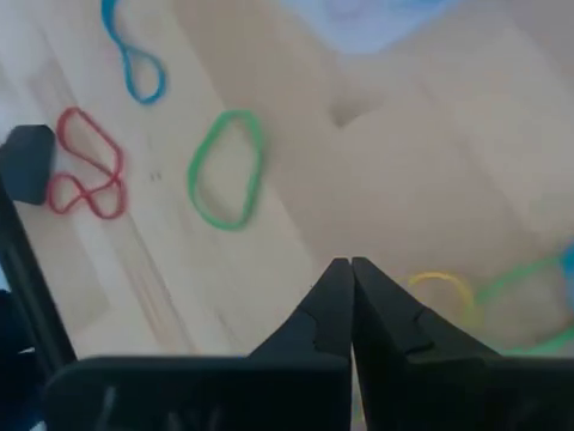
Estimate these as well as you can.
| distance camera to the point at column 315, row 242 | 204 mm. |
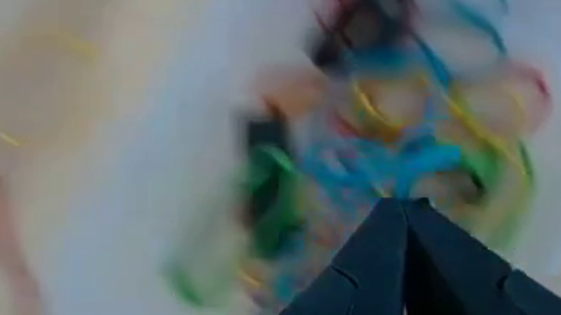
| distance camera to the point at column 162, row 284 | 234 mm. |
